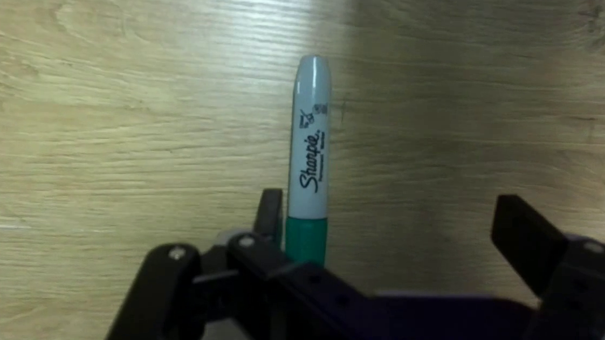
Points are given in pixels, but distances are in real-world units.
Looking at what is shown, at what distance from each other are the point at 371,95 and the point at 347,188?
5.7 centimetres

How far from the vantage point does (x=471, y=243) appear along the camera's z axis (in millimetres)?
246

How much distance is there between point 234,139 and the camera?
0.227 meters

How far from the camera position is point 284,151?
0.231m

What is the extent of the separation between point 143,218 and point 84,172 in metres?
0.041

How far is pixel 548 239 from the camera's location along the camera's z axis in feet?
0.408

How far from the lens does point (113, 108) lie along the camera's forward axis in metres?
0.220

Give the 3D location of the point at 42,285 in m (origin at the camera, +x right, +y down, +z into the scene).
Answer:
(-0.147, 0.066, 0.226)

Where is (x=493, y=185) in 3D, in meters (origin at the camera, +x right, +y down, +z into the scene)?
(0.118, 0.010, 0.244)

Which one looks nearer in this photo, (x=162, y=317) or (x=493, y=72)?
(x=162, y=317)

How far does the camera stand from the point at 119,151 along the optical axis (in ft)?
0.730

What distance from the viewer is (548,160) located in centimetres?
24.5

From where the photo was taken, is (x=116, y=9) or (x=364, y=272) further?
(x=364, y=272)

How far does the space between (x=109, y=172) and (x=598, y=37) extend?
30.0 cm

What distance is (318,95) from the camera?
21.4 centimetres

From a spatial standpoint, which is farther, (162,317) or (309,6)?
(309,6)

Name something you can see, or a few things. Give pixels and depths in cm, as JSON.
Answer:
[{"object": "pen", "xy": [309, 152], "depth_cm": 21.6}]

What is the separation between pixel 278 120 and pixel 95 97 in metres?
0.101
